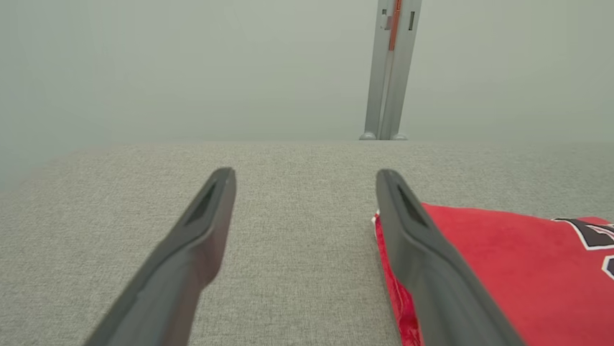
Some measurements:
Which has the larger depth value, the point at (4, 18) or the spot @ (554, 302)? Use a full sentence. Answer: Of the two, the point at (4, 18) and the spot @ (554, 302), the farther is the point at (4, 18).
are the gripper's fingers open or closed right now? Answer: open
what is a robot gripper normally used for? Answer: grabbing and holding things
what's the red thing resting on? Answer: a grey, fabric-like surface
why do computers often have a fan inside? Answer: it blows air over the hot parts to keep them from overheating.
